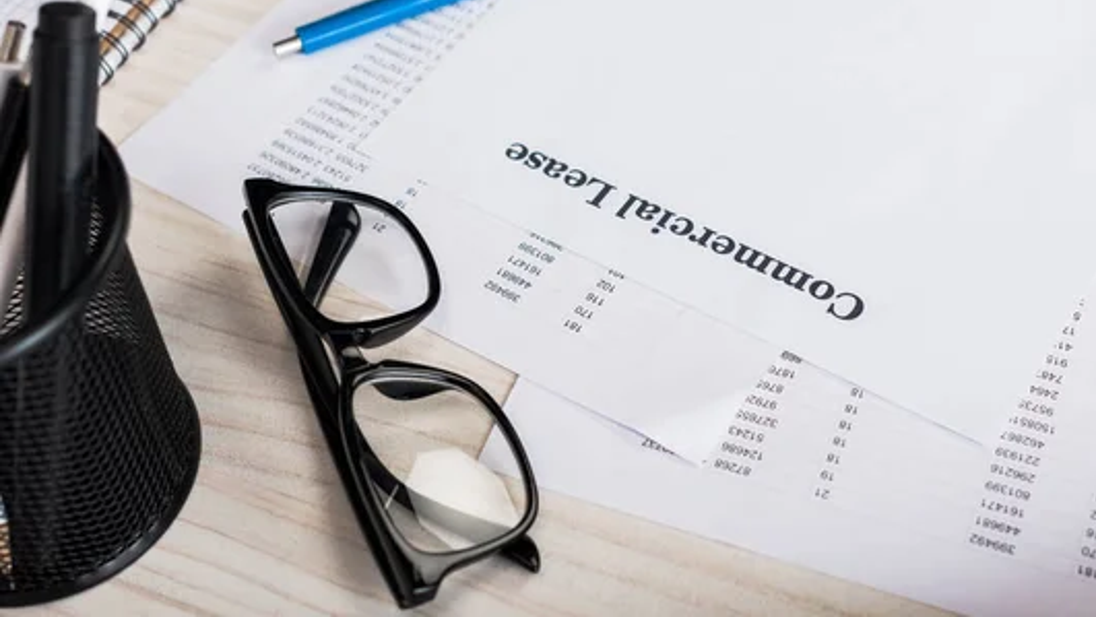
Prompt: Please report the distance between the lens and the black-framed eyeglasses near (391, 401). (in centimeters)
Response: 65.1

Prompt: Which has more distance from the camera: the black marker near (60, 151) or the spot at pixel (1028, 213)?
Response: spot at pixel (1028, 213)

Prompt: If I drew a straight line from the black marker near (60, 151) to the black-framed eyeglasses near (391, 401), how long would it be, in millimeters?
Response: 146

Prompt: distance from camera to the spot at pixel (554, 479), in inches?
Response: 25.1

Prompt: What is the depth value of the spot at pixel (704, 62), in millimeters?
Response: 744

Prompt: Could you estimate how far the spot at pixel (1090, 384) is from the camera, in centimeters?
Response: 65.5

